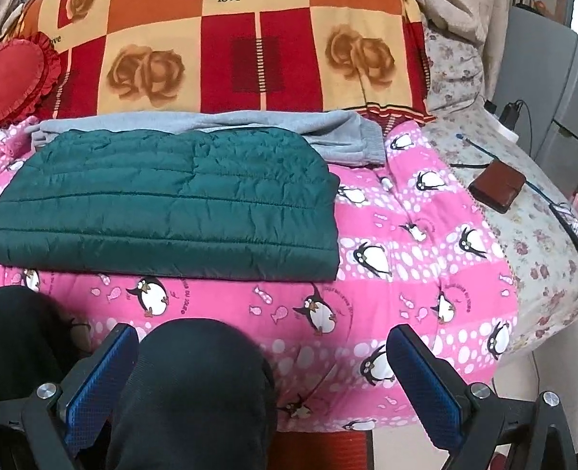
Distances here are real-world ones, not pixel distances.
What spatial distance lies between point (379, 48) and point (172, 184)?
24.63 inches

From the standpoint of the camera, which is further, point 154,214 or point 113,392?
point 154,214

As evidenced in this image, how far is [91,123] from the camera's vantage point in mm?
535

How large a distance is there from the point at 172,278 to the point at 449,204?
0.413m

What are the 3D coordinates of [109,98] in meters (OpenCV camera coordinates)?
(-0.429, -0.341, 0.568)

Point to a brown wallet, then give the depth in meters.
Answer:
[498,185], 0.435 meters

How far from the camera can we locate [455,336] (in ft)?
1.010

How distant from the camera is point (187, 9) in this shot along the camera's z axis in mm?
536

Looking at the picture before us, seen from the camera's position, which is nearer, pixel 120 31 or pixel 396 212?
pixel 396 212

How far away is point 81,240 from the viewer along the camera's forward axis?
24.9 centimetres

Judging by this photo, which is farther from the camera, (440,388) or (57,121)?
(57,121)

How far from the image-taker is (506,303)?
306 mm

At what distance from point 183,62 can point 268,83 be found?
0.681ft

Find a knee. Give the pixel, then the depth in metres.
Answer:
(189, 406), 0.181 metres

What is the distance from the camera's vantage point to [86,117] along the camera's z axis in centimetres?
54.4

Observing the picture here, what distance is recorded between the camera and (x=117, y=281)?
0.982 feet

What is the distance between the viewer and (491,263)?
1.102ft

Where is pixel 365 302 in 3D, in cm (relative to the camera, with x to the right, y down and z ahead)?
(9.0, 7.7, 32.9)

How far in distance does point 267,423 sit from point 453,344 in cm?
24.0
